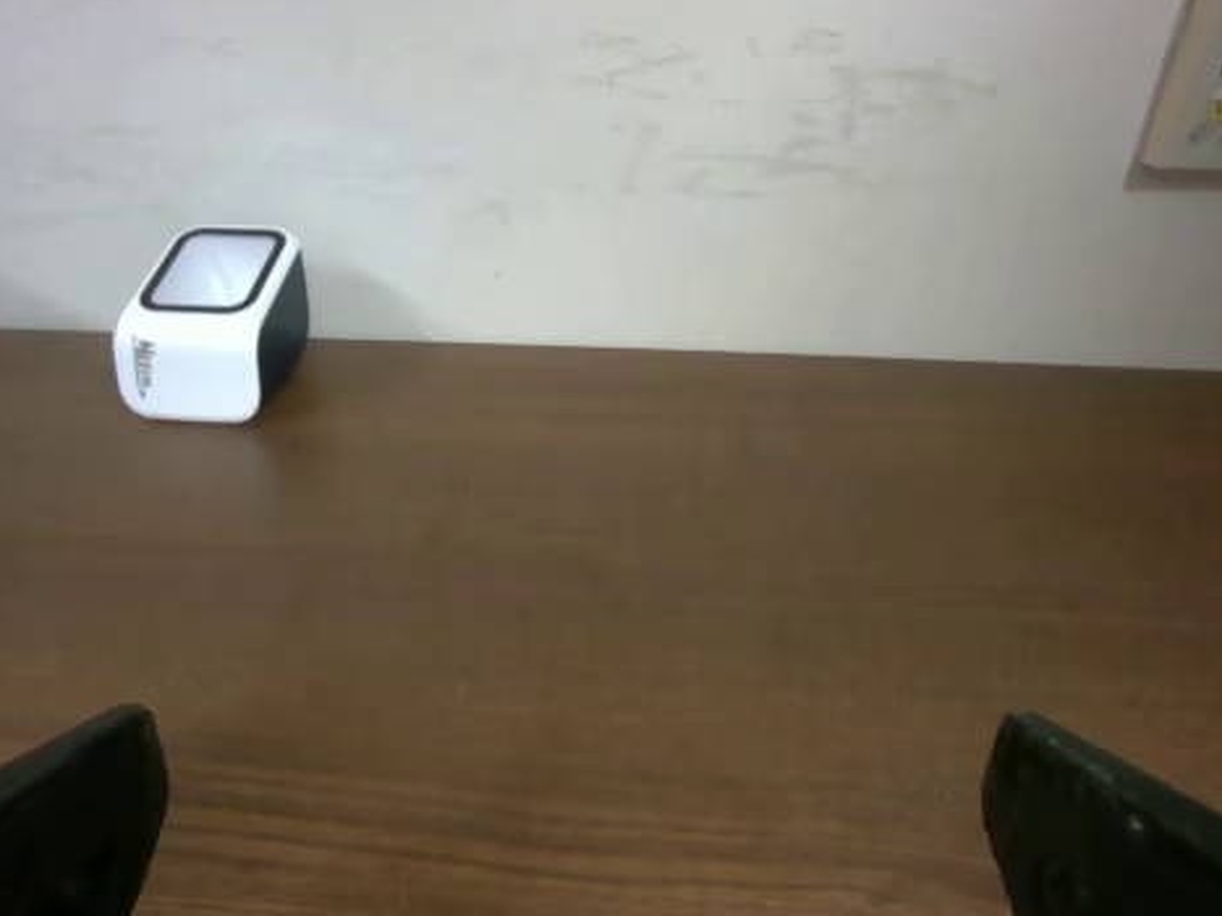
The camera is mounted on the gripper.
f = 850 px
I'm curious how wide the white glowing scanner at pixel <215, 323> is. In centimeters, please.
About 12cm

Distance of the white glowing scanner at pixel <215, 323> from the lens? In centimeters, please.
About 50cm

